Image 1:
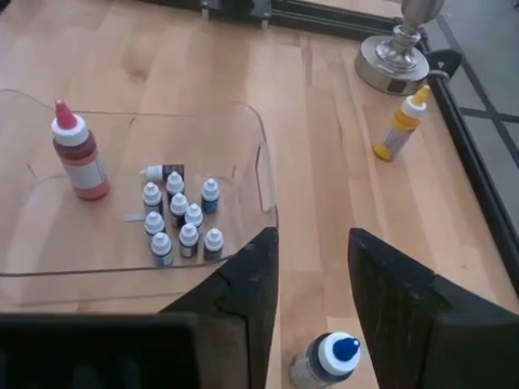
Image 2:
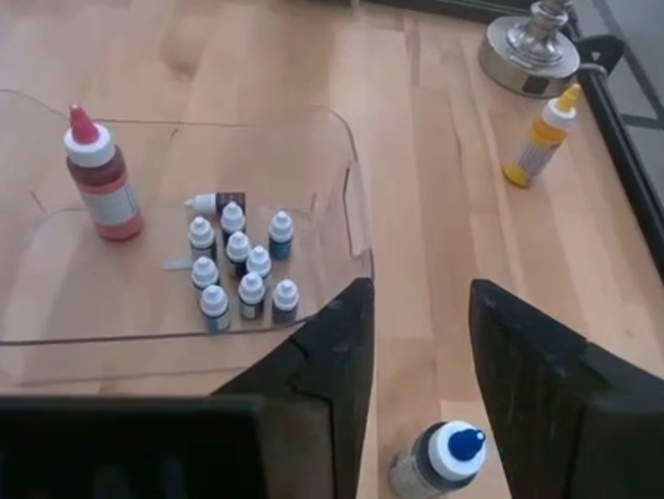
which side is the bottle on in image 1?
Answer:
left
